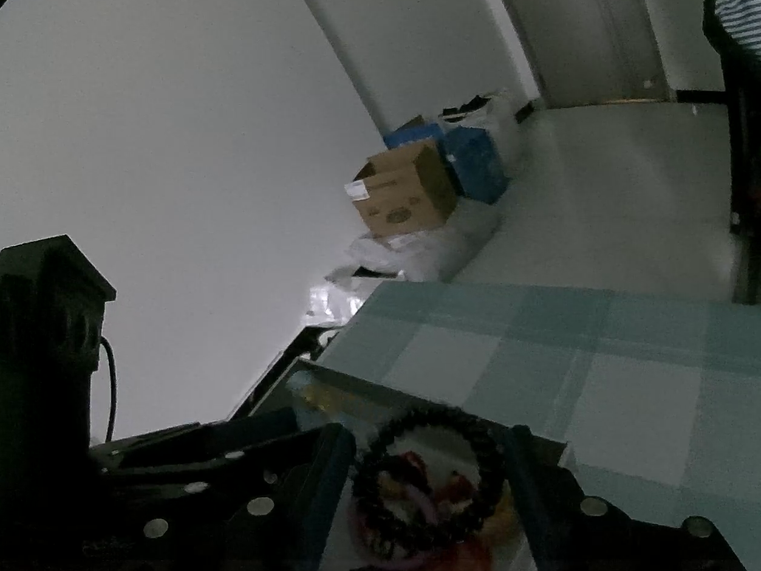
Question: The cardboard box at [402, 192] width?
Answer: roughly 29.3 centimeters

Question: Give the depth of the cardboard box at [402, 192] relative to the camera.
Answer: 101.9 centimeters from the camera.

